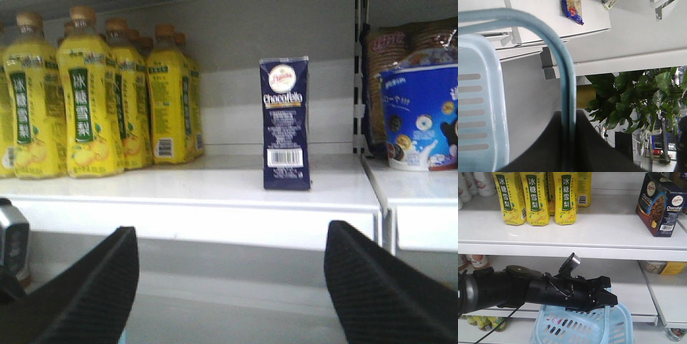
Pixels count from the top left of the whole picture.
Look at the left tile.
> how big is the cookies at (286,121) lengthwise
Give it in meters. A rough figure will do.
approximately 0.12 meters
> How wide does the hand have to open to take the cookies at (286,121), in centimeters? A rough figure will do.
approximately 4 centimeters
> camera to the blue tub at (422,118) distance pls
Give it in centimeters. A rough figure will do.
approximately 36 centimeters
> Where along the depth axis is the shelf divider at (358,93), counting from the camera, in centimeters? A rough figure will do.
approximately 57 centimeters
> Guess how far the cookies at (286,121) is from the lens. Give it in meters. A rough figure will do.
approximately 0.31 meters
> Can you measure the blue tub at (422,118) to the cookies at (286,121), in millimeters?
approximately 151 millimeters
